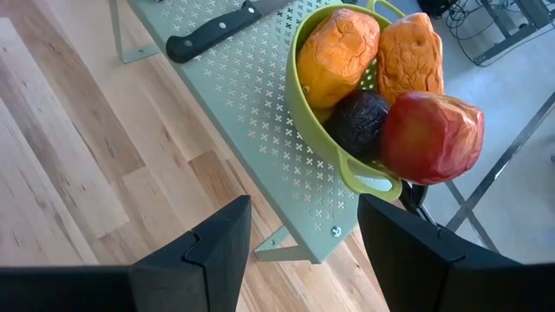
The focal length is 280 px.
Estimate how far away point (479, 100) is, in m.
2.318
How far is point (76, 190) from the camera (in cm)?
30.2
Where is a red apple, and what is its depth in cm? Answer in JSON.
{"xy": [432, 131], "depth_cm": 16.5}
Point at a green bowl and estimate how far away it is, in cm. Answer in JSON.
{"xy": [351, 167], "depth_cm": 18.8}
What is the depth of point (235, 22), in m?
0.264
